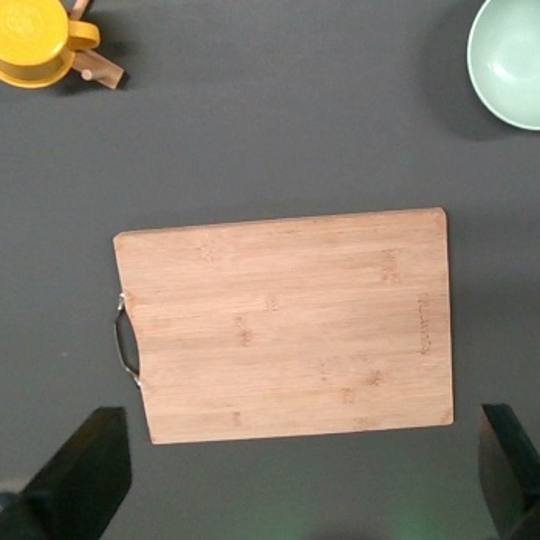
Prompt: From where this photo was taken, how far away is the wooden cutting board, in meters? No need to be exact.
Response: 0.61 metres

Prompt: Quick check: width of the wooden cutting board, in meters? No need to be exact.
Response: 0.32 metres

